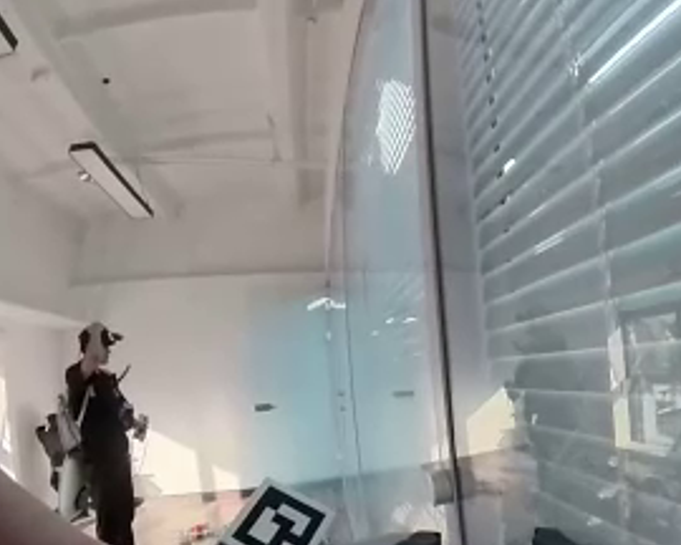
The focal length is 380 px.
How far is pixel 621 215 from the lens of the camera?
135mm

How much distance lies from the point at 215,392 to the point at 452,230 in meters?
4.405

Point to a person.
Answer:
[99, 427]

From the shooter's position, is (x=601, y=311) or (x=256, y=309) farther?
(x=256, y=309)

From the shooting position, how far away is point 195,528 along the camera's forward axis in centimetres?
347.7

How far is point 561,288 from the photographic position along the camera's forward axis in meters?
0.180

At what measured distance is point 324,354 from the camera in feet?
14.546

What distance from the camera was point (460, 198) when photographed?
31.9cm

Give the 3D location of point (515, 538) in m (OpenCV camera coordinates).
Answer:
(0.112, 0.190, 0.209)

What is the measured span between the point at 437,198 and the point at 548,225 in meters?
0.148

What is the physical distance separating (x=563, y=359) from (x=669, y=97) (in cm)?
13.8

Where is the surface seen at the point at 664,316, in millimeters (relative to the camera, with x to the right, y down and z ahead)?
(118, 12, 107)

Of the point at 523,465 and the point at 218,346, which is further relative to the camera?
the point at 218,346

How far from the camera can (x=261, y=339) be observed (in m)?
4.451

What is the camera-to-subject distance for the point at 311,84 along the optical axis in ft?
10.286

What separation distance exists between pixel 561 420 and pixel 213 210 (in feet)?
16.700

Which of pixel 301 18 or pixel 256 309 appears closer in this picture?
pixel 301 18

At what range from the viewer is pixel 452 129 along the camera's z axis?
338mm
